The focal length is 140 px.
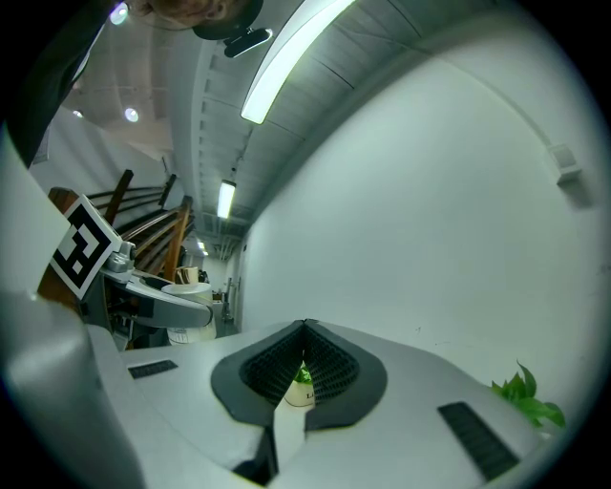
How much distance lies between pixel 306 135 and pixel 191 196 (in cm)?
220.4

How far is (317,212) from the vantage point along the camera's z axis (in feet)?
3.046

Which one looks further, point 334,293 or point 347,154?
point 347,154

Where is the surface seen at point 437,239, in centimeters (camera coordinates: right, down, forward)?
(39.1, -1.6, 34.1)

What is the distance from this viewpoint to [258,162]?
5.772 ft

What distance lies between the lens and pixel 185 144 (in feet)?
3.648

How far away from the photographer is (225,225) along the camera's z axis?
11.292ft

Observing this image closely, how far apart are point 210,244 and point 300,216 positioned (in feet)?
12.936

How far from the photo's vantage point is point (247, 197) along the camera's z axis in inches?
101.62

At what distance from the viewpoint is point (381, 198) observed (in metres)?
0.540

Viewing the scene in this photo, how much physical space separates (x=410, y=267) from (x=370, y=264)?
156 mm

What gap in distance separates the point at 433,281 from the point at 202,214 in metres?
3.799

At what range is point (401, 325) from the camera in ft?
1.241

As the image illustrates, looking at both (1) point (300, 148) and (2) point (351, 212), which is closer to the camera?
(2) point (351, 212)

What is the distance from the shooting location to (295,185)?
1.347 meters

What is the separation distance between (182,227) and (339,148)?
2518mm

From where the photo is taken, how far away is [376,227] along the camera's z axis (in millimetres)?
539

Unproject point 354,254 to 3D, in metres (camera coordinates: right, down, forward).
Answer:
(0.212, 0.043, 0.611)

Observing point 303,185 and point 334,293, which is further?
point 303,185

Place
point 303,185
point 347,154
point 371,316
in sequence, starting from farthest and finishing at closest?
1. point 303,185
2. point 347,154
3. point 371,316

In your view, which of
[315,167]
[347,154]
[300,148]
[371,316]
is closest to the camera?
[371,316]

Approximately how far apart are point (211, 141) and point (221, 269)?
4.046 meters

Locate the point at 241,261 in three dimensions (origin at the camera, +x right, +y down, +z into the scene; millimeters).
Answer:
(-1633, 416, 3421)
